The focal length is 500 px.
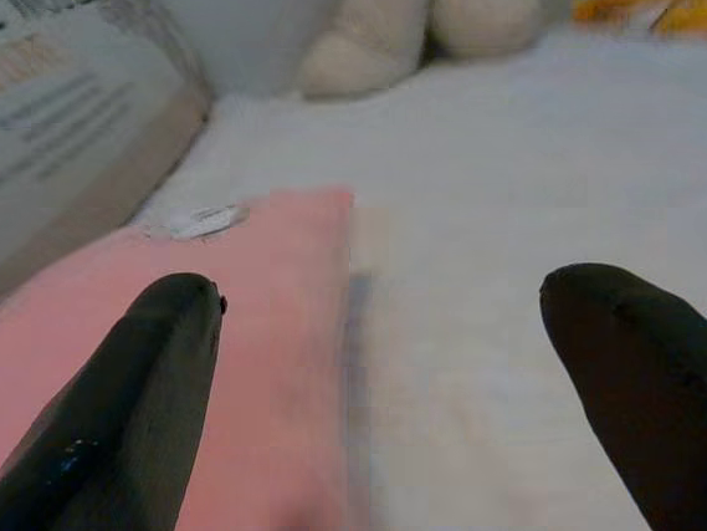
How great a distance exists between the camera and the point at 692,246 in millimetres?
389

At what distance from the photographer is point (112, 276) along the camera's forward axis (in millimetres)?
304

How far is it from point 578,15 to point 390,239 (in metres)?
0.869

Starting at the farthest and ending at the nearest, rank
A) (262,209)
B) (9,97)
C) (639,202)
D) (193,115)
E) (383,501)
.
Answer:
(193,115) → (9,97) → (639,202) → (262,209) → (383,501)

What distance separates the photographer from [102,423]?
6.1 centimetres

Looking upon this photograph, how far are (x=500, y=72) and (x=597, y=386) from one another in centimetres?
89.5

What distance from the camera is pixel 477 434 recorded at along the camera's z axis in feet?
0.938

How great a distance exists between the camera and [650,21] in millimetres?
896

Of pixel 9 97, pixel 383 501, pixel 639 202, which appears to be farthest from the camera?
pixel 9 97

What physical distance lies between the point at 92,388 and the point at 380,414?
0.864ft

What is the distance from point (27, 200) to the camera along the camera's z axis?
1.745 ft

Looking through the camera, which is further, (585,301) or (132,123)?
(132,123)

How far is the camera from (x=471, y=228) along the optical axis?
47.8cm

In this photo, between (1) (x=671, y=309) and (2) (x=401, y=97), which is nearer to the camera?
(1) (x=671, y=309)

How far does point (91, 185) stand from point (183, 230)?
14.47 inches

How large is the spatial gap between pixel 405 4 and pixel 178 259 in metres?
0.805

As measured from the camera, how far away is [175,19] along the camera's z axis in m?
1.086

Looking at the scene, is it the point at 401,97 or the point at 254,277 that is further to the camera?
the point at 401,97

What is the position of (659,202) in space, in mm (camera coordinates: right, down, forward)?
(270, -56, 450)

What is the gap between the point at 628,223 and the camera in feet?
1.423

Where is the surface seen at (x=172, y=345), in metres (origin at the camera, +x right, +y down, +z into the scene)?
(-0.028, 0.012, 0.077)

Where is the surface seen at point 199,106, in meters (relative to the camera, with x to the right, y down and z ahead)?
(-0.315, -0.324, 1.030)

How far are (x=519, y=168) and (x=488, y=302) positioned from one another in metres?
0.242
